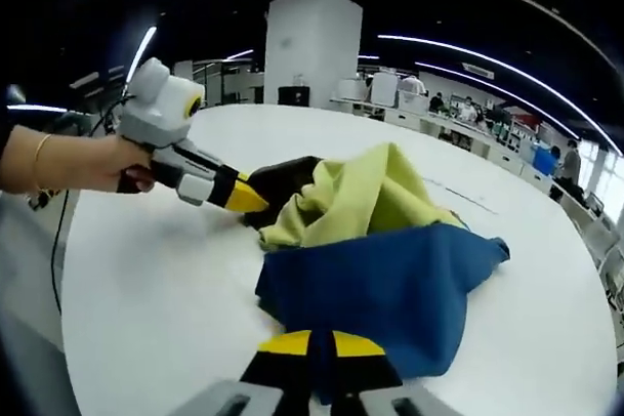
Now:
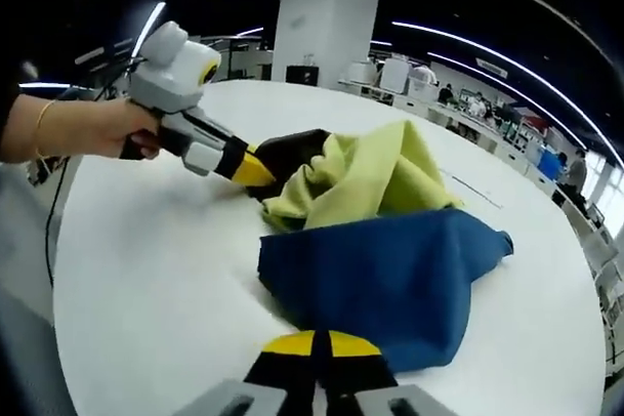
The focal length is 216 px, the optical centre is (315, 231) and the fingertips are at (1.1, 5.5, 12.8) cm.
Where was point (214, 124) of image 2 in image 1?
[204, 155]
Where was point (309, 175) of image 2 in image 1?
[301, 204]
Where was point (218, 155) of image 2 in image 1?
[210, 185]
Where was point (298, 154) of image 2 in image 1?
[291, 179]
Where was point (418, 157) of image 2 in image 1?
[403, 176]
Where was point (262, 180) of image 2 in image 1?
[256, 207]
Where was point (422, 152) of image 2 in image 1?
[407, 171]
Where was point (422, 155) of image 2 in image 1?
[407, 174]
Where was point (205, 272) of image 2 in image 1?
[207, 298]
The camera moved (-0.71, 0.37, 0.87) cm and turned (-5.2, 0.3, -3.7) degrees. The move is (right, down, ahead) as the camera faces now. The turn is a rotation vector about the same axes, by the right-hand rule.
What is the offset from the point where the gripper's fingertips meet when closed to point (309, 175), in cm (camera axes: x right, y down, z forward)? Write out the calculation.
In image 1: (301, 204)
Lens distortion: small
With the camera's turn undone = (301, 204) rotated by (5.2, -0.3, 3.7) degrees = (302, 183)
Parallax in y = 183 - 175 = 8 px, too small to triangulate
Depth ~ 16.3 cm
Right of the camera = (x - centre x) * depth / focal length = (309 - 315) * 16.3 / 216 = -0.5 cm
Down from the camera = (y - centre y) * depth / focal length = (175 - 231) * 16.3 / 216 = -4.2 cm
From the fingertips = (right, down, depth) - fingertips = (-0.5, -4.2, 16.3) - (1.1, 5.5, 12.8) = (-1.6, -9.7, 3.5) cm
Is that point where the fingertips would close? no
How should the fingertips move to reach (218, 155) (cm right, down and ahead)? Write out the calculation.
In image 1: (210, 185)
Lens distortion: too large to triangulate
Depth ~ 16.2 cm
Right of the camera ~ -8.2 cm
Down from the camera ~ -6.4 cm
From the fingertips = (right, down, depth) - fingertips = (-8.2, -6.4, 16.2) - (1.1, 5.5, 12.8) = (-9.3, -11.9, 3.4) cm
Is that point where the fingertips would close? no
